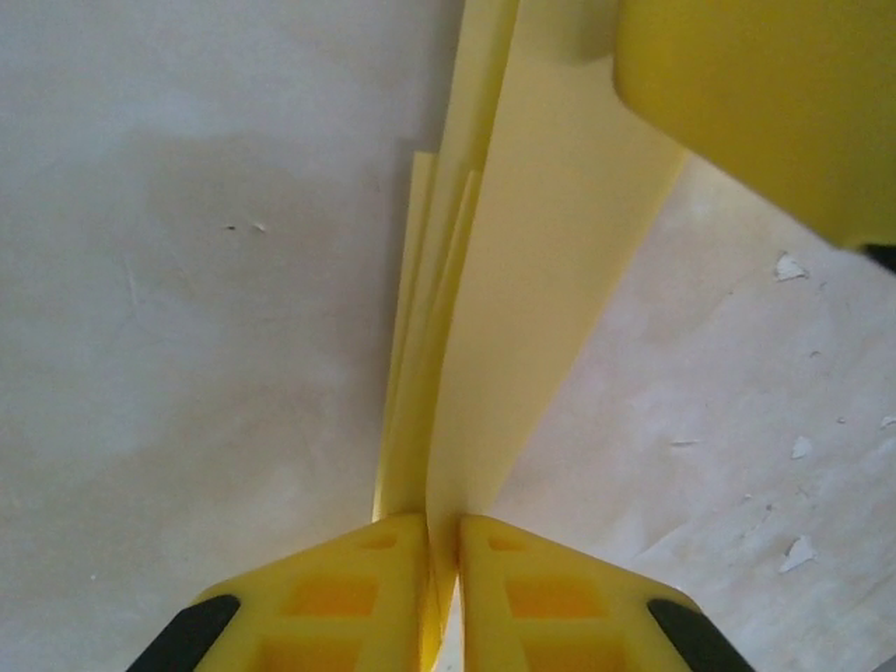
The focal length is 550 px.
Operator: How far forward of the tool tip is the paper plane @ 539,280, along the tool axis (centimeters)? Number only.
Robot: 1.4
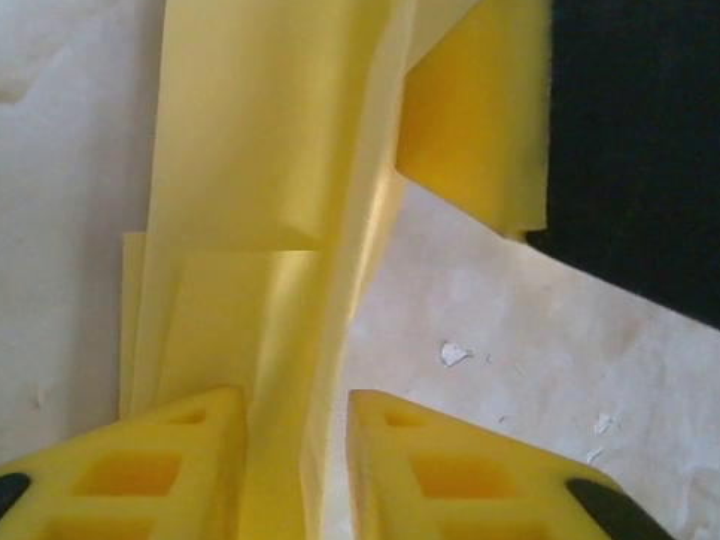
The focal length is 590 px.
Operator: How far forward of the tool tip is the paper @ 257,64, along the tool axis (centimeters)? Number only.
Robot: 3.0
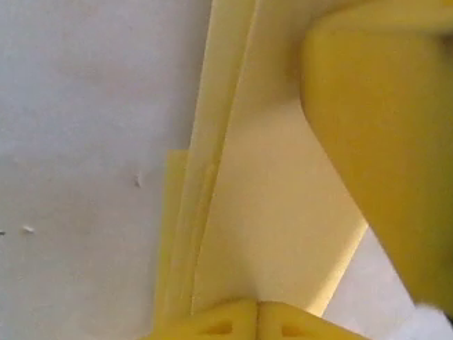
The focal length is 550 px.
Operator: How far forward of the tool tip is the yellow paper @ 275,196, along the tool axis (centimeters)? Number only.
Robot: 0.7
